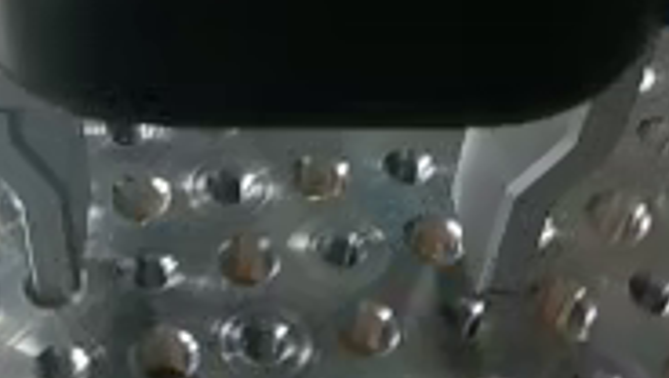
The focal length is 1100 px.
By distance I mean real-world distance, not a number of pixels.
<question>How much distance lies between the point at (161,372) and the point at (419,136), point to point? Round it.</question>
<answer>It's about 6 centimeters.</answer>
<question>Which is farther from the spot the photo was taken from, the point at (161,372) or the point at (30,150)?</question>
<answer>Farther: the point at (161,372)</answer>
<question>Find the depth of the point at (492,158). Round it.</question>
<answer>15 centimeters.</answer>
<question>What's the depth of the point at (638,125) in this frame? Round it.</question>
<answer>Its depth is about 19 centimeters.</answer>
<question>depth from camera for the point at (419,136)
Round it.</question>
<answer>The depth is 18 centimeters.</answer>
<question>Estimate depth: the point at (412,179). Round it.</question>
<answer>17 centimeters or so.</answer>
